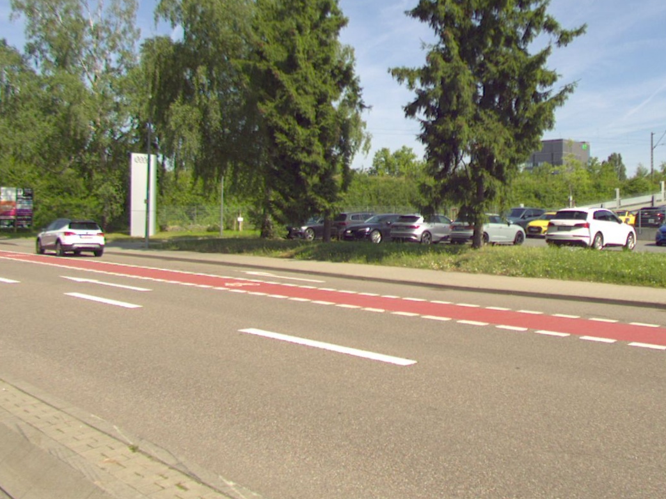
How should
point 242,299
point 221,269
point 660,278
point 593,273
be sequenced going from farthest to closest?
point 221,269 > point 593,273 > point 660,278 > point 242,299

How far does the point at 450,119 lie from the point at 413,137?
150 cm

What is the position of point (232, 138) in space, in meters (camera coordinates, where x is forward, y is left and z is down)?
(28.95, 4.43, -4.85)

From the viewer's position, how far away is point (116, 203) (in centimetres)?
5534

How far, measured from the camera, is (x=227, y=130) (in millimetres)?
28019

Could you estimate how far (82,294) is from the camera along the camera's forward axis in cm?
1362

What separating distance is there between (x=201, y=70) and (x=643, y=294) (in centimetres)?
2092

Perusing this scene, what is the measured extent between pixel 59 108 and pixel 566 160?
113 ft

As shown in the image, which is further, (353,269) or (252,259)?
(252,259)

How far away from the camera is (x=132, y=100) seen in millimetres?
45177

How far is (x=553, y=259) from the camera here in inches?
713

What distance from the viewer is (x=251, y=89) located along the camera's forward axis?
28.5m

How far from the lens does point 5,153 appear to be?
4273 centimetres

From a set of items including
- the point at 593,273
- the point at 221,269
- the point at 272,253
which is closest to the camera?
the point at 593,273

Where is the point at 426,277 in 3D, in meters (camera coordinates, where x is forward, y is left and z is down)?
(18.34, -2.71, 0.80)

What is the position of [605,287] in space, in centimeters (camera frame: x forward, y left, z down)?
(1494, -662, 92)

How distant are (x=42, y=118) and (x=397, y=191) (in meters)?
34.7

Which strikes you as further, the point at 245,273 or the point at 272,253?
the point at 272,253

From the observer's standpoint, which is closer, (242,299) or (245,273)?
(242,299)

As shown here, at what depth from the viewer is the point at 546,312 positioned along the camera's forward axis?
38.3 feet

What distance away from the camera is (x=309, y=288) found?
1605 centimetres

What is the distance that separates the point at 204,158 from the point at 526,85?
16.3m

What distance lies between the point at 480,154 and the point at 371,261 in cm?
553
